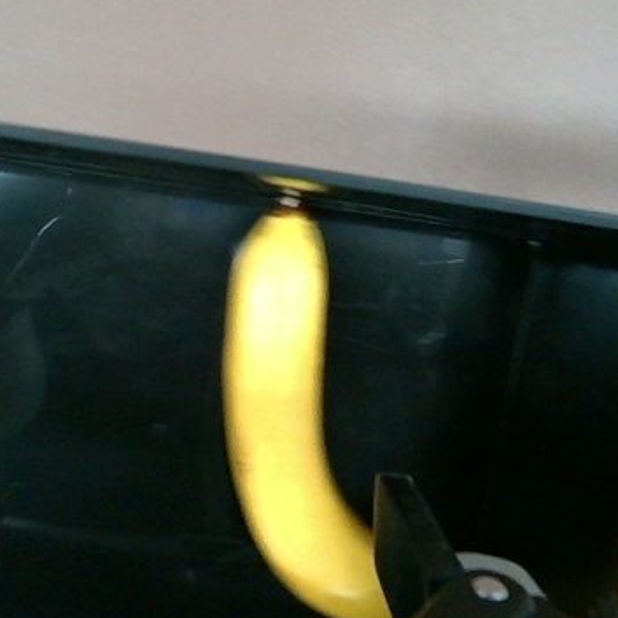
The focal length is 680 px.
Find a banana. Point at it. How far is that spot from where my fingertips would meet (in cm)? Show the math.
Where the fingertips would meet: pixel (174, 510), depth ~ 16.4 cm
Banana: pixel (314, 543), depth ~ 26.5 cm
Ahead = object depth - fingertip depth = 26.5 - 16.4 = 10.1 cm
Right of the fingertips ~ 4.8 cm
Down from the fingertips ~ 5.1 cm
Total distance = sqrt(ahead**2 + right**2 + down**2) = sqrt(10.1**2 + 4.8**2 + 5.1**2) = 12.3 cm
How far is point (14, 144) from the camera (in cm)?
21.3
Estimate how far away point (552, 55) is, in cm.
28.3
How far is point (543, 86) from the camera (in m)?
0.28
